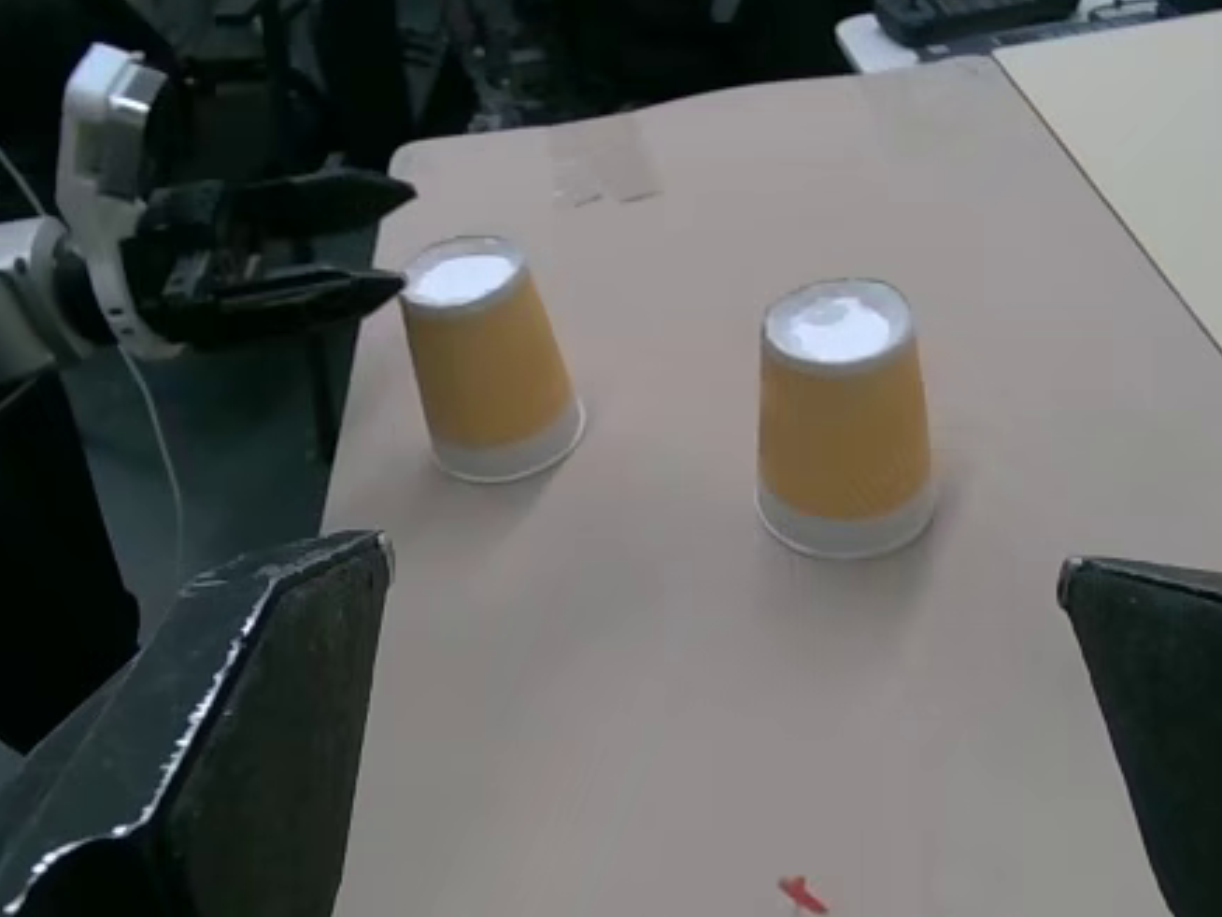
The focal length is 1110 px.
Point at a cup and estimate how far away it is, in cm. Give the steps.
Position in the image: (847, 489)
Edges: (846, 281), (846, 556)
Apparent span = 556 - 281 = 275 px
Actual span: about 10.0 cm
Distance = focal length * actual span / apparent span = 1110 * 10.0 / 275 = 40.4 cm
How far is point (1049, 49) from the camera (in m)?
0.721
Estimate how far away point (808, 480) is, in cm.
39.8
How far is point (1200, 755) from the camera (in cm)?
8.2
